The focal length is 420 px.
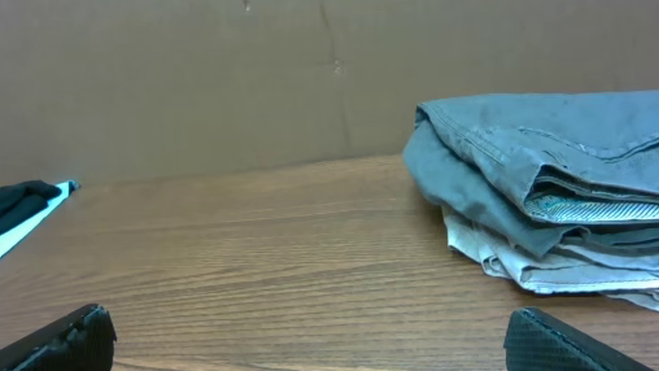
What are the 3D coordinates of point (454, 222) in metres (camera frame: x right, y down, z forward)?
(0.115, 0.034, 0.396)

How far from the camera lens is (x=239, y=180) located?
0.653m

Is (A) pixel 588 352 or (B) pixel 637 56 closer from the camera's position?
(A) pixel 588 352

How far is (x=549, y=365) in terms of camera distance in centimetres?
8.2

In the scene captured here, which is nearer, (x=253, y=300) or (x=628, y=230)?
(x=628, y=230)

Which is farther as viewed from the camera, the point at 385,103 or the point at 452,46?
the point at 385,103

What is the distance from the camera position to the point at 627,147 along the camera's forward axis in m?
0.382

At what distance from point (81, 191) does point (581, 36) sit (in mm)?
823

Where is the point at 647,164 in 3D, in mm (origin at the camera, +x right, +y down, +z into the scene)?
(259, -18, 352)

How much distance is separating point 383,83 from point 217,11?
0.250 metres

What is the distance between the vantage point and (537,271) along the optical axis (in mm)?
324

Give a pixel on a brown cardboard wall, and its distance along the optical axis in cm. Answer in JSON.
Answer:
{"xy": [157, 48], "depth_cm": 60.1}

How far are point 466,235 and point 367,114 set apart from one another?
281mm

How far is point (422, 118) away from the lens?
1.648 ft

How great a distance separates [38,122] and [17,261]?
10.68 inches

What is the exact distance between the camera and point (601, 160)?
371 millimetres

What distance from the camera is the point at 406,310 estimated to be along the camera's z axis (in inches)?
13.85

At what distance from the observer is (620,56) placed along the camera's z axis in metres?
0.537
